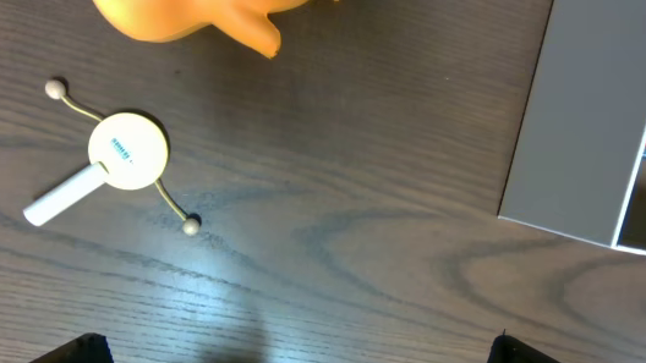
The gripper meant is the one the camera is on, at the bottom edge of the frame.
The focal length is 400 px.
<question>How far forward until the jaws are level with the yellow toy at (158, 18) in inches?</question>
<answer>6.5 in</answer>
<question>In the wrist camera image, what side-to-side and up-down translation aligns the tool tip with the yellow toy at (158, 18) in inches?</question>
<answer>Left 2.8 in, up 2.9 in</answer>
